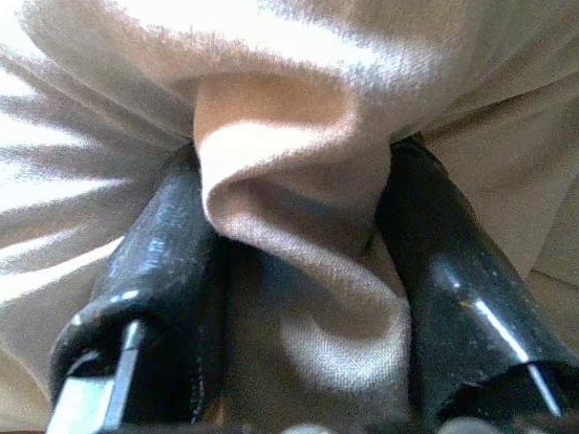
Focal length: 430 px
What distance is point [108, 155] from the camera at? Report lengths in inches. ~3in.
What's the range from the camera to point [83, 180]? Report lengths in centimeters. ~8cm.
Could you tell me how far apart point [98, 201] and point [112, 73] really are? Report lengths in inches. ~1in.
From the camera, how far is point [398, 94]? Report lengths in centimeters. ~5cm.
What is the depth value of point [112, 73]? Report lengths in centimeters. ~7cm.
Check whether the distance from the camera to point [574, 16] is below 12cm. Yes.
